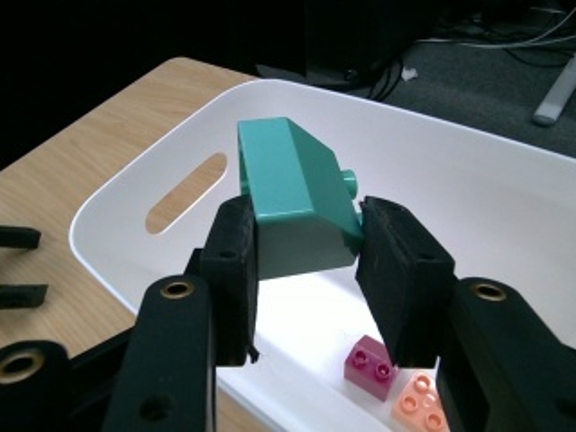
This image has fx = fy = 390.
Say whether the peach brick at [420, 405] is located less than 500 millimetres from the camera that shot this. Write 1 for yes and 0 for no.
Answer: 1
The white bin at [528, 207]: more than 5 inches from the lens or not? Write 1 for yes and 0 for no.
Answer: 1
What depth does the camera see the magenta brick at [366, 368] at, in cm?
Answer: about 25.3 centimetres
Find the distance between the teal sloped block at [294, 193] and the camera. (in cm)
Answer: about 9.6 centimetres
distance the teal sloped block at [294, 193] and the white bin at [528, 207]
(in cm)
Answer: about 18.7 centimetres
